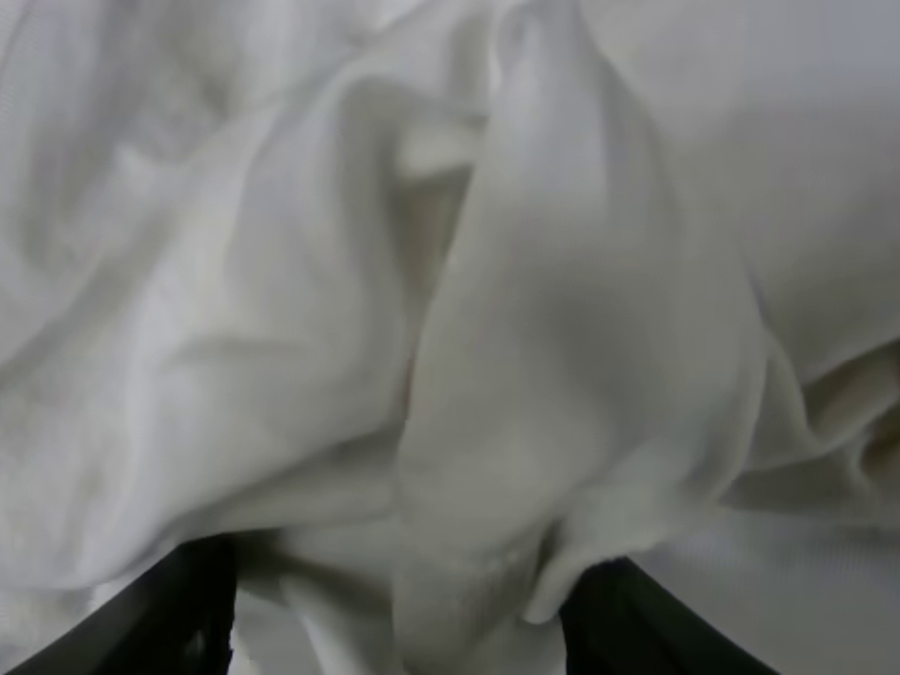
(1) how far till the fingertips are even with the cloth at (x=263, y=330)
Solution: Approximately 1.3 centimetres.
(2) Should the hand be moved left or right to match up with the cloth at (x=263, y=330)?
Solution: Left.
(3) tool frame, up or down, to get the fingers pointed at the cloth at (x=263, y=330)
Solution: Up.
